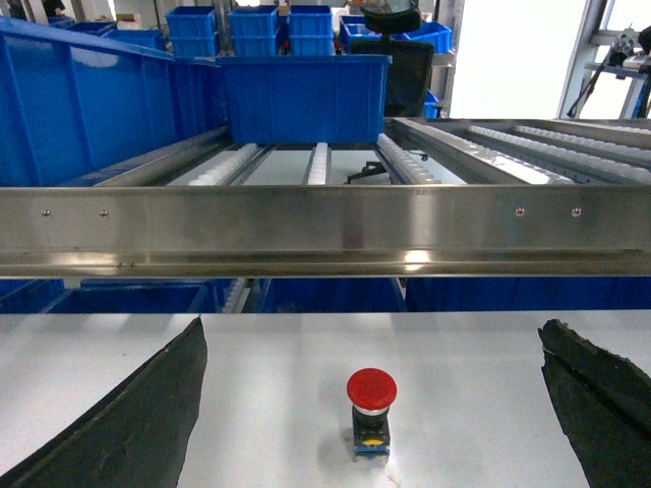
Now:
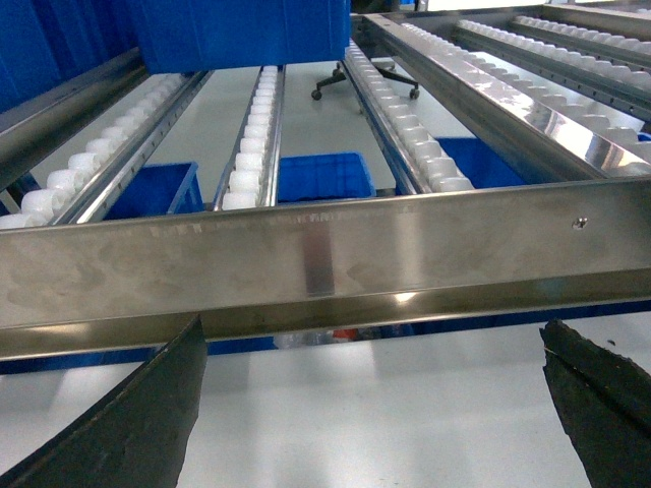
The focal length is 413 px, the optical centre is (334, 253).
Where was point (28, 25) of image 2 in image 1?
[164, 105]
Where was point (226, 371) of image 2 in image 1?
[285, 323]
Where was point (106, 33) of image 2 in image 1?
[205, 113]
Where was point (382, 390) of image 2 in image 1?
[397, 339]
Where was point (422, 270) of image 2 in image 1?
[423, 233]
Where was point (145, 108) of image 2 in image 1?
[234, 159]
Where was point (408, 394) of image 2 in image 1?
[415, 342]
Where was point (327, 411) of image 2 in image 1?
[356, 347]
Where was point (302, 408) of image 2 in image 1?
[339, 345]
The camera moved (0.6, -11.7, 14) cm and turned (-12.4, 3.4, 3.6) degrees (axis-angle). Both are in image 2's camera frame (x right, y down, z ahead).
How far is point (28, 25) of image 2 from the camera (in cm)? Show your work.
In image 1: (164, 105)
Lens distortion: small
With the camera's turn undone = (164, 105) rotated by (12.4, -3.4, -3.6) degrees = (100, 1)
Disparity in x = 100 - 28 = 72 px
Pixels from centre = 100 - 334 = -234 px
Depth = (focal length × move right - pixels from centre × move ahead) / disparity = (413 × 0.6 - (-234) × 14) / 72 = (247.8 - (-3276)) / 72 = 3523.8 / 72 = 48.9 cm
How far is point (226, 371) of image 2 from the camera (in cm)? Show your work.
In image 1: (285, 323)
Lens distortion: small
With the camera's turn undone = (285, 323) rotated by (12.4, -3.4, -3.6) degrees = (262, 237)
Disparity in y = 237 - 371 = -134 px
Pixels from centre = 237 - 253 = -16 px
Depth = (focal length × move down - pixels from centre × move ahead) / disparity = (413 × (-11.7) - (-16) × 14) / (-134) = (-4832.1 - (-224)) / (-134) = -4608.1 / (-134) = 34.4 cm
